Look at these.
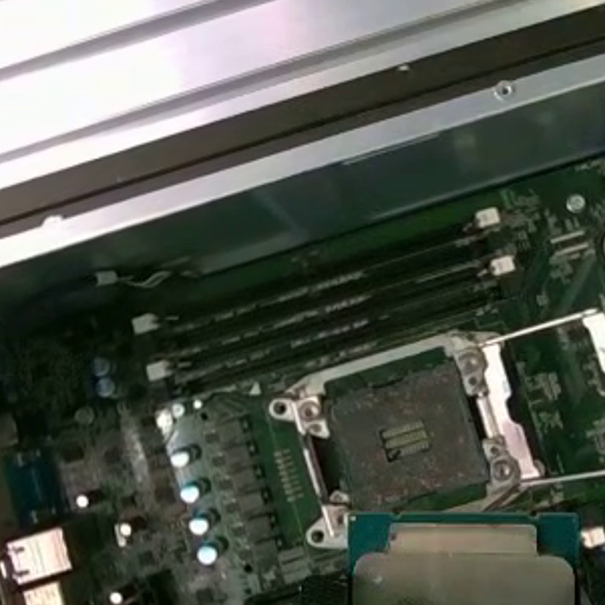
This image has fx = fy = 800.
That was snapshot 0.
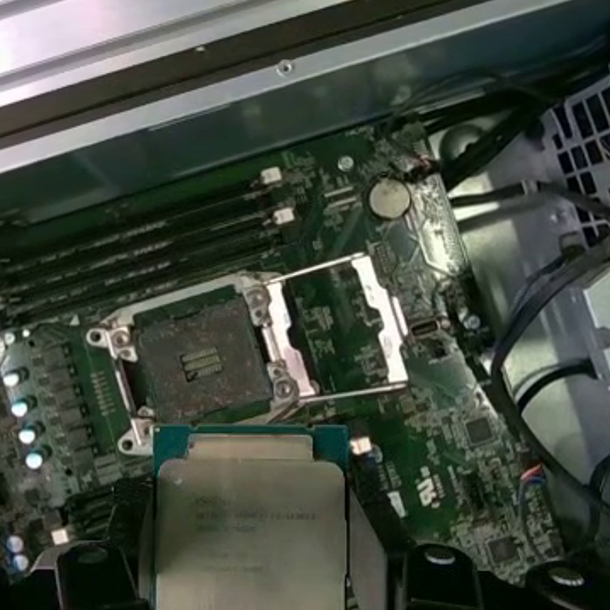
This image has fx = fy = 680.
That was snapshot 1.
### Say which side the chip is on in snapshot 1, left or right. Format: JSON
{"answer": "left"}

